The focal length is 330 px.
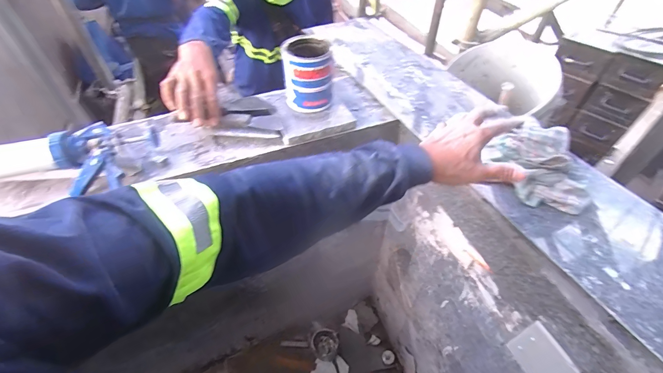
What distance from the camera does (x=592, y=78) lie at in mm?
1447

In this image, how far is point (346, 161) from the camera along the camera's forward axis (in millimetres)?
370

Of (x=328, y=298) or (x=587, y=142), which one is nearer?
(x=328, y=298)

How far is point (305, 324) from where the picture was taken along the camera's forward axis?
4.606 ft

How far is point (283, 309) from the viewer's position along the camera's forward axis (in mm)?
1246

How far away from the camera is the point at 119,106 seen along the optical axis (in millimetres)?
1523

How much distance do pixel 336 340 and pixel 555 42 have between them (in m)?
1.952

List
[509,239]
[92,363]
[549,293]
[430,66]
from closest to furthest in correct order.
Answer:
[549,293], [509,239], [430,66], [92,363]

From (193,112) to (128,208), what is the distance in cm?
44.1

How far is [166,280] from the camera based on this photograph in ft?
0.791

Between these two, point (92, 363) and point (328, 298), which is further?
point (328, 298)

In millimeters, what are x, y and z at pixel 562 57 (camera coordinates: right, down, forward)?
(1039, -579, 1469)

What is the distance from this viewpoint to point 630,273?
0.427 m

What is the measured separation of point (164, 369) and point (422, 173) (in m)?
1.309

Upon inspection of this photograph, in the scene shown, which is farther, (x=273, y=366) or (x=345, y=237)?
(x=273, y=366)

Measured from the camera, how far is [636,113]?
139.3cm

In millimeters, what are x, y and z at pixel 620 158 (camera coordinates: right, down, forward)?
(1941, -191, 2196)

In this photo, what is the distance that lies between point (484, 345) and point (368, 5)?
5.978ft

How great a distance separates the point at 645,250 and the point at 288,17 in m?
1.303

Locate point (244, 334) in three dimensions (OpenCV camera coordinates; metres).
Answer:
(-0.344, 0.584, 1.293)

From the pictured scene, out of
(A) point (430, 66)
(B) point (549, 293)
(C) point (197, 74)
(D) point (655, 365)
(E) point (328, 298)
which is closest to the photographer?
(D) point (655, 365)

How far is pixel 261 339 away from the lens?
1.385 meters

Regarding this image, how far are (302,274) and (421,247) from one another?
0.442 metres
